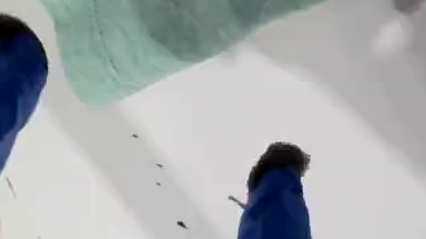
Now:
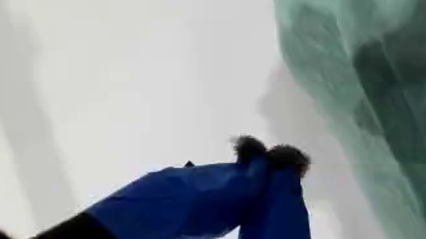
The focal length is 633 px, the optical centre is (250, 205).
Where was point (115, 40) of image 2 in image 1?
out of view
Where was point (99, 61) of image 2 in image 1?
out of view
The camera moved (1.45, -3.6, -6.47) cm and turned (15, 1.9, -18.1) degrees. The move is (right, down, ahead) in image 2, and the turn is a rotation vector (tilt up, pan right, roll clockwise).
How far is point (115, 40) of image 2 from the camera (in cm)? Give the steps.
In image 1: out of view, so can't triangulate
Estimated depth ≈ 24.2 cm
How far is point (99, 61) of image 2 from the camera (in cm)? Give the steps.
In image 1: out of view, so can't triangulate
Estimated depth ≈ 24.9 cm
